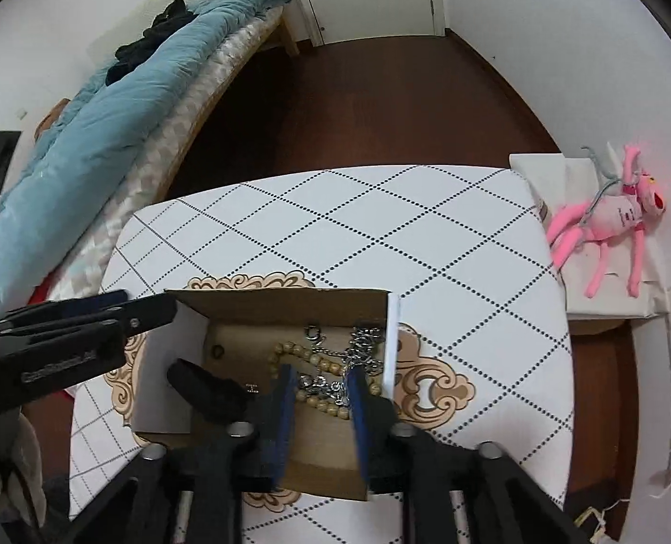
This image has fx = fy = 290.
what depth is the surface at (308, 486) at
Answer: around 133 mm
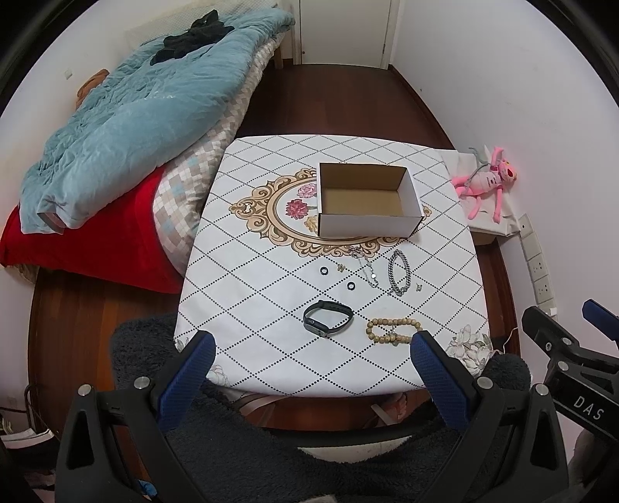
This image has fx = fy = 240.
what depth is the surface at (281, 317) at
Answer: around 371 mm
